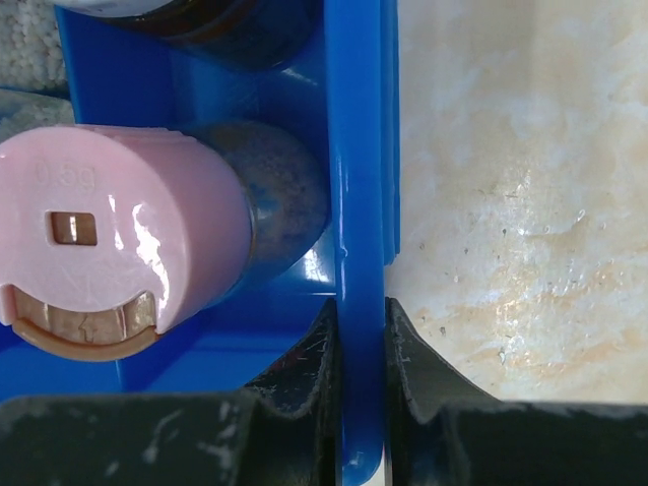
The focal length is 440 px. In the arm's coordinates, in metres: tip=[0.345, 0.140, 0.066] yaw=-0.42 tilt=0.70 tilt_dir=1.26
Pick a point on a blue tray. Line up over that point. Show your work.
Blue tray: pixel (140, 81)
Spot straight below the gripper: (380, 273)
Offset right in the image ≈ -0.083 m
Offset up in the image ≈ 0.077 m
Image right, in the arm's axes = (cos(yaw), sin(yaw)) = (cos(-0.42), sin(-0.42)) = (0.913, -0.408)
Image up, in the arm's axes = (-sin(yaw), cos(yaw)) = (0.408, 0.913)
Move = offset right × image right + offset up × image up = -0.083 × (0.913, -0.408) + 0.077 × (0.408, 0.913) = (-0.044, 0.104) m
Goal = tip + move = (0.345, 0.140) + (-0.044, 0.104) = (0.301, 0.244) m
Length of the move = √((-0.044)² + 0.104²) = 0.113 m
Lined up to begin with (within 0.02 m)? 0.113 ≥ 0.02, so no
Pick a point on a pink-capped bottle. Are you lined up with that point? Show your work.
Pink-capped bottle: pixel (123, 219)
Spot straight below the gripper: (380, 273)
Offset right in the image ≈ -0.038 m
Offset up in the image ≈ 0.037 m
Image right, in the arm's axes = (cos(yaw), sin(yaw)) = (cos(-0.42), sin(-0.42)) = (0.913, -0.408)
Image up, in the arm's axes = (-sin(yaw), cos(yaw)) = (0.408, 0.913)
Move = offset right × image right + offset up × image up = -0.038 × (0.913, -0.408) + 0.037 × (0.408, 0.913) = (-0.020, 0.049) m
Goal = tip + move = (0.345, 0.140) + (-0.020, 0.049) = (0.325, 0.189) m
Length of the move = √((-0.020)² + 0.049²) = 0.053 m
Lined up (within 0.02 m)? 0.053 ≥ 0.02, so no
